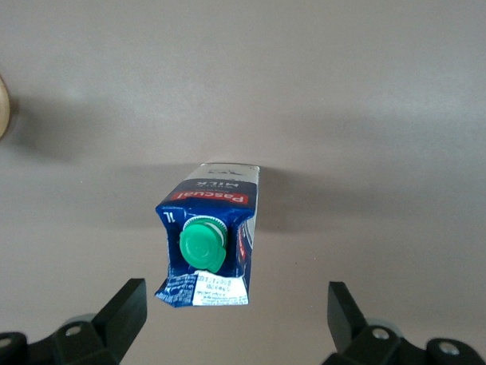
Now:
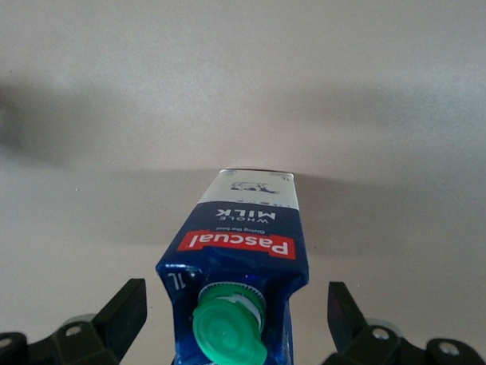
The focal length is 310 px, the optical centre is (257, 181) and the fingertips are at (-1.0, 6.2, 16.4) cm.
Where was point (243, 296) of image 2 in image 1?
[212, 224]
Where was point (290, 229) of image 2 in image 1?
[247, 191]
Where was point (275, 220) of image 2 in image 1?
[237, 187]
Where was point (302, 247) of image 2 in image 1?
[253, 200]
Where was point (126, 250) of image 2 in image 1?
[123, 233]
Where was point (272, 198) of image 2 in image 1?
[238, 177]
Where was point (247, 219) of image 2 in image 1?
[218, 186]
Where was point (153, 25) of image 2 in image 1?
[148, 50]
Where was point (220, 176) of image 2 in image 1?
[200, 167]
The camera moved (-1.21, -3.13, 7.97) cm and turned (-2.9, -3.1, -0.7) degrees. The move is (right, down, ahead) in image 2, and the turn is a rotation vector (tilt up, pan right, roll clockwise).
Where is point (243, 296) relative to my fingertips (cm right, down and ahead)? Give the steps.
Match in image 1: (212, 224)
Lens distortion: small
With the camera's turn undone = (212, 224) rotated by (2.9, 3.1, 0.7) degrees = (229, 207)
Disparity in y = 207 - 296 = -89 px
Pixels from centre = 207 - 181 = 26 px
Depth = (focal length * move down - pixels from centre * move ahead) / disparity = (310 * (-3.13) - 26 * 7.97) / (-89) = (-970.3 - 207.22) / (-89) = -1177.52 / (-89) = 13.2 cm
Right of the camera = (x - centre x) * depth / focal length = (243 - 257) * 13.2 / 310 = -0.6 cm
Down from the camera = (y - centre y) * depth / focal length = (296 - 181) * 13.2 / 310 = 4.9 cm
From the fingertips = (right, down, depth) - fingertips = (-0.6, 4.9, 13.2) - (-1.0, 6.2, 16.4) = (0.4, -1.3, -3.2) cm
Between the fingers? maybe
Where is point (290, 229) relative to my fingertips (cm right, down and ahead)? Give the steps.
Match in image 1: (247, 191)
Lens distortion: small
With the camera's turn undone = (247, 191) rotated by (2.9, 3.1, 0.7) degrees = (264, 175)
Disparity in y = 175 - 229 = -54 px
Pixels from centre = 175 - 181 = -6 px
Depth = (focal length * move down - pixels from centre * move ahead) / disparity = (310 * (-3.13) - (-6) * 7.97) / (-54) = (-970.3 - (-47.82)) / (-54) = -922.48 / (-54) = 17.1 cm
Right of the camera = (x - centre x) * depth / focal length = (290 - 257) * 17.1 / 310 = 1.8 cm
Down from the camera = (y - centre y) * depth / focal length = (229 - 181) * 17.1 / 310 = 2.6 cm
From the fingertips = (right, down, depth) - fingertips = (1.8, 2.6, 17.1) - (-1.0, 6.2, 16.4) = (2.8, -3.6, 0.7) cm
Between the fingers? no
